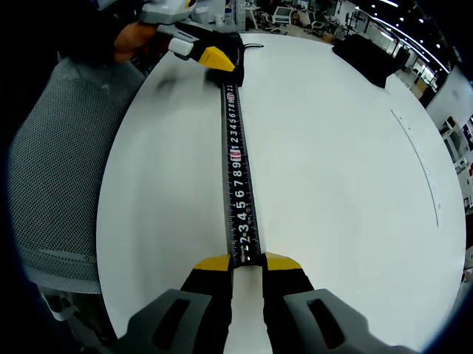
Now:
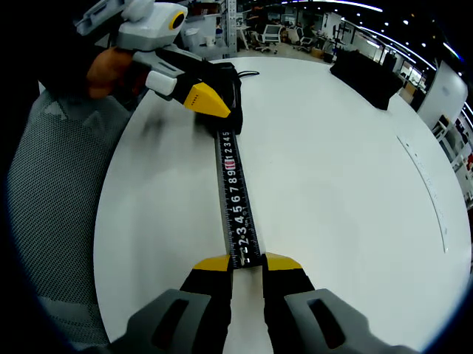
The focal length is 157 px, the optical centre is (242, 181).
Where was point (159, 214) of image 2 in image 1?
[168, 143]
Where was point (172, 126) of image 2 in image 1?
[183, 84]
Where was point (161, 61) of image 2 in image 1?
[180, 31]
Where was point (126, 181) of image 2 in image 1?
[141, 124]
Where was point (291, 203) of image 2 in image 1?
[282, 137]
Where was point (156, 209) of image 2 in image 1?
[166, 140]
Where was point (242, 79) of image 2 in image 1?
[247, 49]
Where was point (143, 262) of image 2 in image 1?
[148, 183]
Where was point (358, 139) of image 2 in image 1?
[349, 103]
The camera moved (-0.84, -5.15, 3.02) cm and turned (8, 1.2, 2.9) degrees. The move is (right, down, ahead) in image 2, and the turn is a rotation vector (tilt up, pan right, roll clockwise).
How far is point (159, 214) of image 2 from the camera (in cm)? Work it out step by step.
In image 1: (168, 143)
Lens distortion: too large to triangulate
Depth by eye ≈ 14.5 cm
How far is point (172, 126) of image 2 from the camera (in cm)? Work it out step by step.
In image 1: (183, 84)
Lens distortion: too large to triangulate
Depth by eye ≈ 21.8 cm
